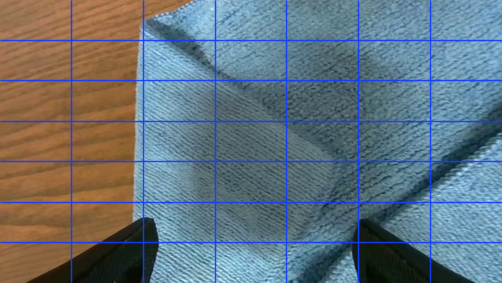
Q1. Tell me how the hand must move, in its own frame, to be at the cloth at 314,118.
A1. 0.033 metres to the right, 0.025 metres up and 0.055 metres forward to get there.

